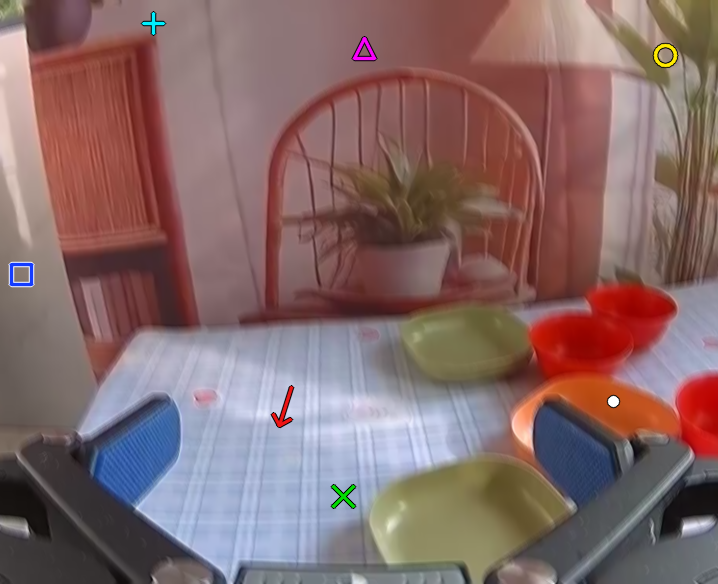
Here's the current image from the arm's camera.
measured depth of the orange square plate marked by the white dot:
20 in
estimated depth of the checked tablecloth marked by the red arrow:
22 in
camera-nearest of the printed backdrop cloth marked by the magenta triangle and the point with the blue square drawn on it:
The printed backdrop cloth marked by the magenta triangle
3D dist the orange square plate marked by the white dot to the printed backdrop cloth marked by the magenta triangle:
21 in
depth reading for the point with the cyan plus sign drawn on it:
27 in
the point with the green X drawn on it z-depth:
19 in
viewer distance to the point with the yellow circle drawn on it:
29 in
